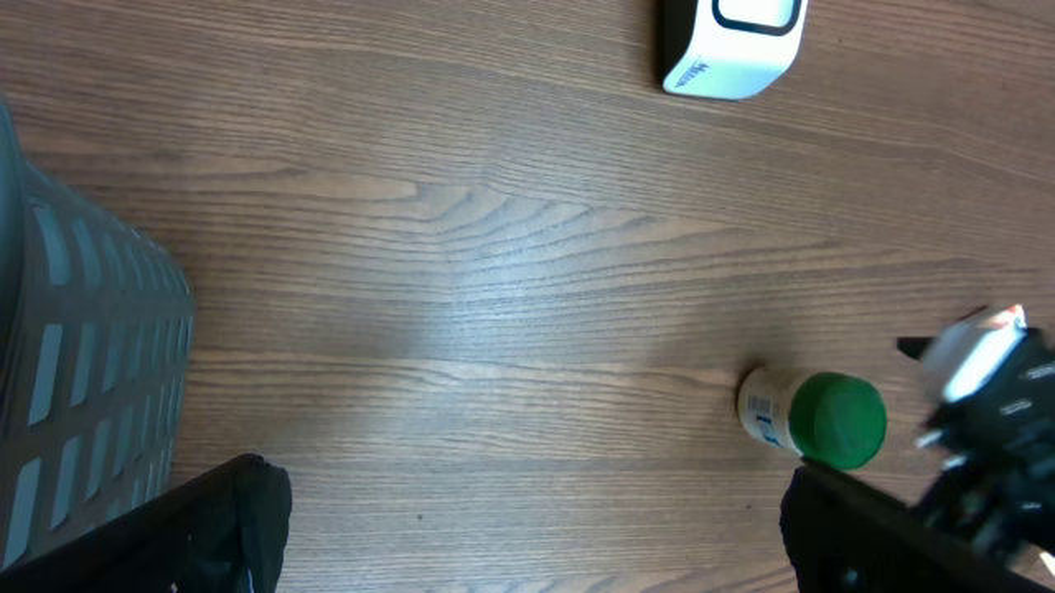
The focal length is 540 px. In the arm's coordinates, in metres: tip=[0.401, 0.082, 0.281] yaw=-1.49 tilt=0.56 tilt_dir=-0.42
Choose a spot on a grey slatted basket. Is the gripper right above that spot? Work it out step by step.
Grey slatted basket: at (96, 305)
Where the gripper would land: (407, 356)
Error right in the picture ≈ -0.113 m
Error up in the picture ≈ 0.032 m
Picture right, in the arm's axes = (cos(yaw), sin(yaw)) = (cos(-1.49), sin(-1.49)) = (0.081, -0.997)
Picture up, in the arm's axes = (-sin(yaw), cos(yaw)) = (0.997, 0.081)
Move = error right × picture right + error up × picture up = -0.113 × (0.081, -0.997) + 0.032 × (0.997, 0.081) = (0.023, 0.115) m
Goal = tip + move = (0.401, 0.082) + (0.023, 0.115) = (0.424, 0.197) m
Distance to move = √(0.023² + 0.115²) = 0.117 m
Lined up (within 0.02 m)? 0.117 ≥ 0.02, so no
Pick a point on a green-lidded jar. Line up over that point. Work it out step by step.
Green-lidded jar: at (811, 412)
Where the gripper would land: (407, 356)
Error right in the picture ≈ 0.250 m
Error up in the picture ≈ -0.032 m
Picture right, in the arm's axes = (cos(yaw), sin(yaw)) = (cos(-1.49), sin(-1.49)) = (0.081, -0.997)
Picture up, in the arm's axes = (-sin(yaw), cos(yaw)) = (0.997, 0.081)
Move = error right × picture right + error up × picture up = 0.250 × (0.081, -0.997) + (-0.032) × (0.997, 0.081) = (-0.012, -0.252) m
Goal = tip + move = (0.401, 0.082) + (-0.012, -0.252) = (0.389, -0.170) m
Distance to move = √((-0.012)² + (-0.252)²) = 0.252 m
Lined up before the move (within 0.02 m)? 0.252 ≥ 0.02, so no
